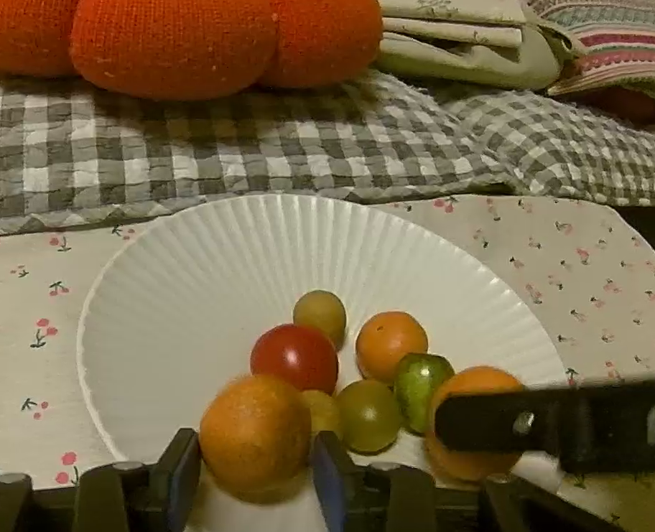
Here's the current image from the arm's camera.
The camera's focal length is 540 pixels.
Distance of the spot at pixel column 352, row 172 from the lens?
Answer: 36.9 centimetres
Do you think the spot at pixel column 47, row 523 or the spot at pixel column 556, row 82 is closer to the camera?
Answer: the spot at pixel column 47, row 523
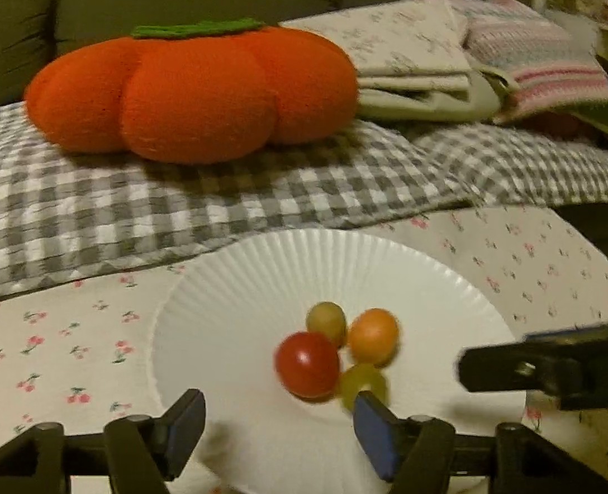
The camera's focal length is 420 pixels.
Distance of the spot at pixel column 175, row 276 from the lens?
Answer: 30.9 centimetres
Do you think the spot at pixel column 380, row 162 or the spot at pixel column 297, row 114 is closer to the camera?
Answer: the spot at pixel column 297, row 114
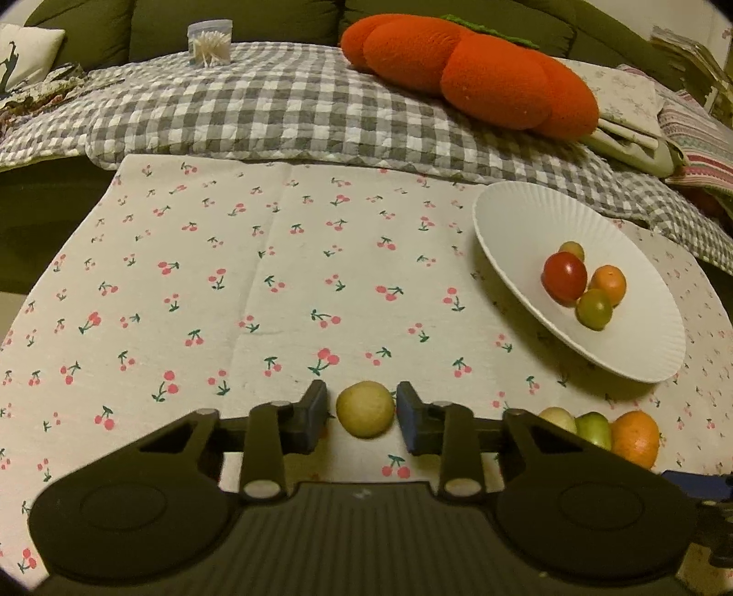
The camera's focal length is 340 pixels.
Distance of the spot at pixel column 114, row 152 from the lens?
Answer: 27.1 centimetres
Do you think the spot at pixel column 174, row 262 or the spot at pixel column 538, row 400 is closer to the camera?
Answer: the spot at pixel column 538, row 400
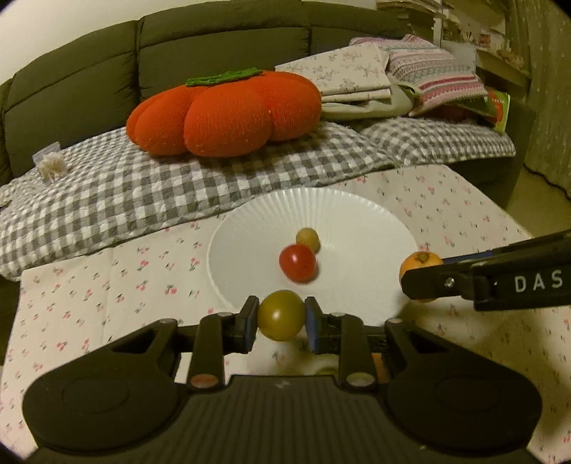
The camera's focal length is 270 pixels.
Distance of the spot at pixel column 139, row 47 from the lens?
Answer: 60.7 centimetres
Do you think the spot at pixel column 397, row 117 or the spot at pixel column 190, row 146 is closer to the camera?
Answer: the spot at pixel column 190, row 146
